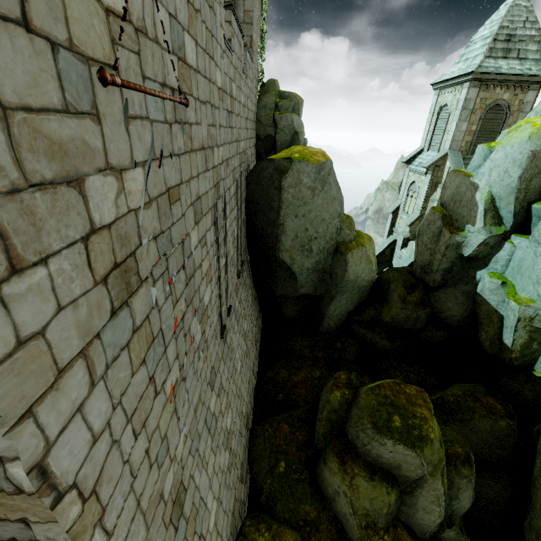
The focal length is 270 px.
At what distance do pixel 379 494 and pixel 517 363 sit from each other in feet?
26.4

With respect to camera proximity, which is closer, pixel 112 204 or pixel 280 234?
pixel 112 204

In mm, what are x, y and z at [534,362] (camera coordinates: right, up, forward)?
(10017, -3478, 10258)

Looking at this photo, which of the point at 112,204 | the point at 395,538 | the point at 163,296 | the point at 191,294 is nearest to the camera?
the point at 112,204

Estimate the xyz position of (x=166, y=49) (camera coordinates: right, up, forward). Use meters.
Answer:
(-1.12, 2.38, 2.91)

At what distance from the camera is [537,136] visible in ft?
30.1

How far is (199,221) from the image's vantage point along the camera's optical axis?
4578 mm

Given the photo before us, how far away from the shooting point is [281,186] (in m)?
9.41

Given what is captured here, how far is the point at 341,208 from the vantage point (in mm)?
11141

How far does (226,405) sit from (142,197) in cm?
621

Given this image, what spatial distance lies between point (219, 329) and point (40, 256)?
18.6 feet

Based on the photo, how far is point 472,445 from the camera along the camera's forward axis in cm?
915

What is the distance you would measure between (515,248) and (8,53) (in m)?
13.8

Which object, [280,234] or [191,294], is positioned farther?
[280,234]

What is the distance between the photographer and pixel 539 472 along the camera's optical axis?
23.1ft

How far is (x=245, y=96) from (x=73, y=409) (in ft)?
34.2

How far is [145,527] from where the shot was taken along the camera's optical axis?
10.1ft

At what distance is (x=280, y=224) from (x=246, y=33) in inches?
297

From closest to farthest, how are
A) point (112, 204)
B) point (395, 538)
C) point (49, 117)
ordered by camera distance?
point (49, 117) < point (112, 204) < point (395, 538)

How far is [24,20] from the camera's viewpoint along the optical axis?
4.33 ft

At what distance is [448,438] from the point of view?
7.89 meters

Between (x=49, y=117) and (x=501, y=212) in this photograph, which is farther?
(x=501, y=212)

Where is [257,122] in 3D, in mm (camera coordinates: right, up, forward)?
(-678, 7630, 13992)
